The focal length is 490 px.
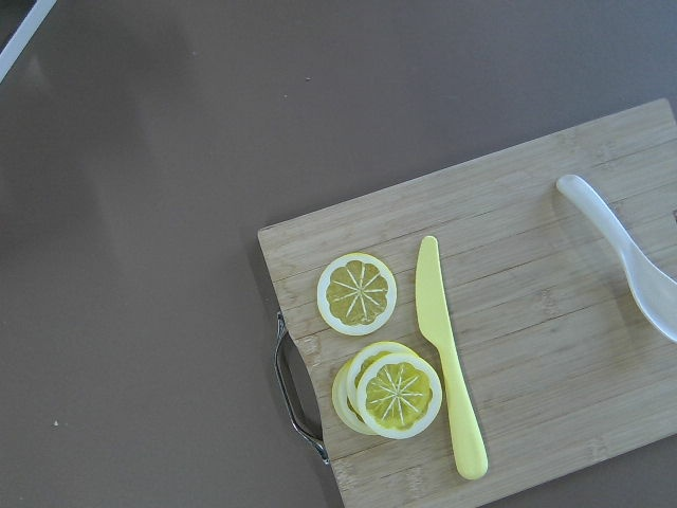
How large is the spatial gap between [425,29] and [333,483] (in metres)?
0.353

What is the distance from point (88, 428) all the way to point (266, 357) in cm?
13.7

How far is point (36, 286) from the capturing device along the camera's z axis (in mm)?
363

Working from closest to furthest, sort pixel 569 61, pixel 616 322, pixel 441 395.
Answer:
pixel 441 395 < pixel 616 322 < pixel 569 61

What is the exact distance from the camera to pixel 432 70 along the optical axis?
1.265 ft

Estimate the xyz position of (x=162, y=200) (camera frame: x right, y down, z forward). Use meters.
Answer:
(-0.133, -0.042, 0.371)

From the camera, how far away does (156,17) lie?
383 millimetres

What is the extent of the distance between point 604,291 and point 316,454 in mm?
242

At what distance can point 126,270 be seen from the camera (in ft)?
1.199

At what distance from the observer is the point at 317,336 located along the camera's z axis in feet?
1.154

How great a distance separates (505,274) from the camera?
36.0 cm

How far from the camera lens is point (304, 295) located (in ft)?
1.160

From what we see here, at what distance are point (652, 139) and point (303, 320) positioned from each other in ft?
0.973

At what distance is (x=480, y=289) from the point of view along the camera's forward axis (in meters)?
0.359

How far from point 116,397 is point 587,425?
0.342 m

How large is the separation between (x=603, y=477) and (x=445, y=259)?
19.9 cm

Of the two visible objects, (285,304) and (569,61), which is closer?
(285,304)

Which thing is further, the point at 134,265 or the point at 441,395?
the point at 134,265

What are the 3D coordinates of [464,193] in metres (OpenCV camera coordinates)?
(0.093, -0.047, 0.365)

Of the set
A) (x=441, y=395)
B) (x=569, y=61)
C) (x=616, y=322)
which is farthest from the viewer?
(x=569, y=61)

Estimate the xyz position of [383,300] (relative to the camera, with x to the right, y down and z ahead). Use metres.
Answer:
(0.032, 0.031, 0.351)

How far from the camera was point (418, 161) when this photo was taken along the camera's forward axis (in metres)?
0.379
